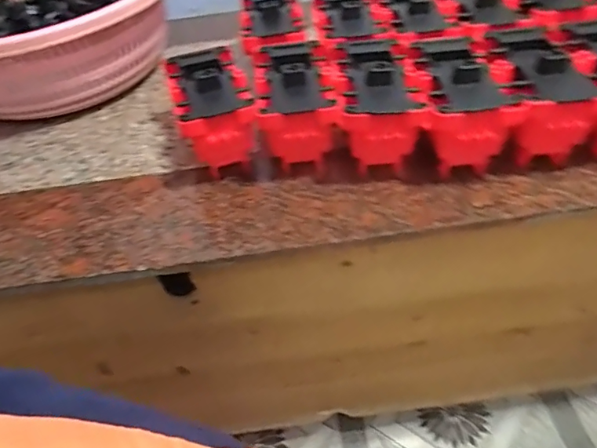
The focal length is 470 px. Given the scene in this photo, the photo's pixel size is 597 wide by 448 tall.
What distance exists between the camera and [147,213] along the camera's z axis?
0.47 meters

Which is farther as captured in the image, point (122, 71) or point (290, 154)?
point (122, 71)

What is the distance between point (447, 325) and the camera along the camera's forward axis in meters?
0.69

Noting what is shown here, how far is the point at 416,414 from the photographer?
0.94m

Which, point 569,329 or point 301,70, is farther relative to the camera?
point 569,329

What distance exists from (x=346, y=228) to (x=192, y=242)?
147mm

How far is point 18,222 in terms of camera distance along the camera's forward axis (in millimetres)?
476

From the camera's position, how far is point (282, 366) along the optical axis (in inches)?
28.13

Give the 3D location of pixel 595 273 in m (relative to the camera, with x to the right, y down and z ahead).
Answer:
(0.387, 0.063, 0.622)

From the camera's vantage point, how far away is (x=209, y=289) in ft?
1.87

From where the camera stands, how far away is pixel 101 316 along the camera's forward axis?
57.7cm

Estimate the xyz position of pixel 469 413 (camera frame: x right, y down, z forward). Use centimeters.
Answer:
(33.1, 36.7, 93.5)

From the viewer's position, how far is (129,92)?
0.64m

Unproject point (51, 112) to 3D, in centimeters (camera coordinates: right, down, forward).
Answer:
(-31.8, -14.3, 58.3)

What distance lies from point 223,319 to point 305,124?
308 mm

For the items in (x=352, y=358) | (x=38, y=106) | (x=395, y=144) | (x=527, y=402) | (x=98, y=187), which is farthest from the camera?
(x=527, y=402)

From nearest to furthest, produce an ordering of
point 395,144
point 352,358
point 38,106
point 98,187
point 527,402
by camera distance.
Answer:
point 395,144
point 98,187
point 38,106
point 352,358
point 527,402

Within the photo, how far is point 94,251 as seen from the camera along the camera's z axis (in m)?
0.44

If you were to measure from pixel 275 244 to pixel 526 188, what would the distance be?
250mm

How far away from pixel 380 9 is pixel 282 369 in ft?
1.73

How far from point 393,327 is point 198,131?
41.1 cm

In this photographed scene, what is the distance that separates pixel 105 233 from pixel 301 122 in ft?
0.72

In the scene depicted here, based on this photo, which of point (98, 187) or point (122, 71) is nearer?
point (98, 187)
